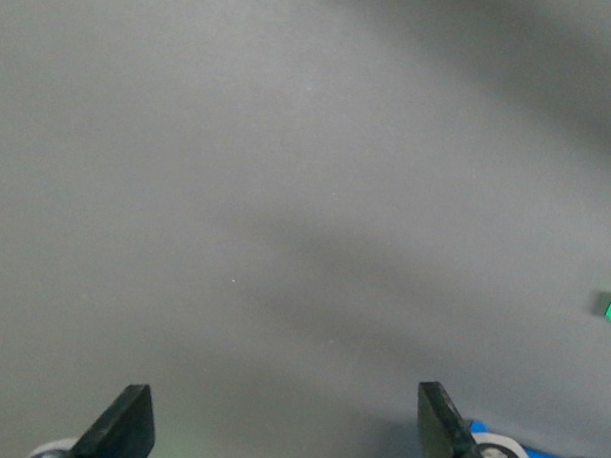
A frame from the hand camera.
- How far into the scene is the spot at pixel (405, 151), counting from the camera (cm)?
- 56.7 cm.
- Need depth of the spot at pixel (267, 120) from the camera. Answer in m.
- 0.563 m.
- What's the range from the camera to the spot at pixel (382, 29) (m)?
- 0.535 m.
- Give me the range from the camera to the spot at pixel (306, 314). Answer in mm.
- 621 mm.
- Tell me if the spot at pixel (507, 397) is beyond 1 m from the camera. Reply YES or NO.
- NO.
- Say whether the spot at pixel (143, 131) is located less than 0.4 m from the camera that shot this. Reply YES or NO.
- NO.
